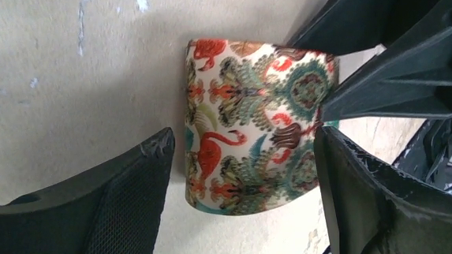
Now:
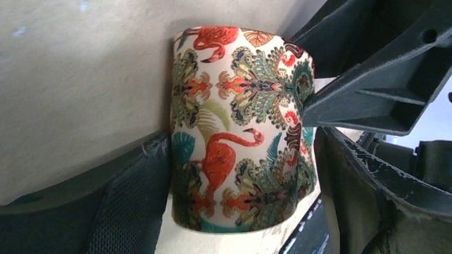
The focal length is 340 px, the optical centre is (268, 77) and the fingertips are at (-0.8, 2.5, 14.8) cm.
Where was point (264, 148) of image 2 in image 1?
[247, 147]
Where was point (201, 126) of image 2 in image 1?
[197, 124]
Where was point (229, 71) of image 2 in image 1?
[217, 79]
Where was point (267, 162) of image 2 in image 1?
[249, 159]
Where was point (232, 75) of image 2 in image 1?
[220, 82]
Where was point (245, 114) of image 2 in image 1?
[230, 118]
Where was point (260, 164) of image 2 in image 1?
[242, 161]
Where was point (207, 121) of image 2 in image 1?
[201, 120]
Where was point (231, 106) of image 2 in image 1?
[219, 110]
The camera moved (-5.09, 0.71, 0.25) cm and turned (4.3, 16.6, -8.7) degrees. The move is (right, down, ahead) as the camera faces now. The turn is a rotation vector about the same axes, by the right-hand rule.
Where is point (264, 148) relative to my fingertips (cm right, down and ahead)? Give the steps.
Match in image 1: (247, 147)
Lens distortion: small
Corrected for the turn = (247, 147) rotated by (-4.3, -16.6, 8.7) degrees = (129, 168)
Disparity in x = 129 - 264 = -135 px
Pixels from centre = 129 - 268 = -139 px
Depth = (focal length * move right - pixels from centre * move ahead) / disparity = (340 * (-5.09) - (-139) * 0.25) / (-135) = (-1730.6 - (-34.75)) / (-135) = -1695.85 / (-135) = 12.6 cm
Right of the camera = (x - centre x) * depth / focal length = (264 - 268) * 12.6 / 340 = -0.1 cm
Down from the camera = (y - centre y) * depth / focal length = (148 - 77) * 12.6 / 340 = 2.6 cm
Offset = (right, down, depth) - fingertips = (-0.1, 2.6, 12.6) - (-0.8, 2.5, 14.8) = (0.7, 0.1, -2.2) cm
Between the fingers? maybe
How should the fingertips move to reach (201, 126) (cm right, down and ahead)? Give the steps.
Match in image 1: (197, 124)
Lens distortion: small
Corrected for the turn = (197, 124) rotated by (-4.3, -16.6, 8.7) degrees = (73, 137)
Disparity in x = 73 - 201 = -128 px
Pixels from centre = 73 - 268 = -195 px
Depth = (focal length * move right - pixels from centre * move ahead) / disparity = (340 * (-5.09) - (-195) * 0.25) / (-128) = (-1730.6 - (-48.75)) / (-128) = -1681.85 / (-128) = 13.1 cm
Right of the camera = (x - centre x) * depth / focal length = (201 - 268) * 13.1 / 340 = -2.6 cm
Down from the camera = (y - centre y) * depth / focal length = (126 - 77) * 13.1 / 340 = 1.9 cm
Offset = (right, down, depth) - fingertips = (-2.6, 1.9, 13.1) - (-0.8, 2.5, 14.8) = (-1.8, -0.6, -1.7) cm
Between the fingers? maybe
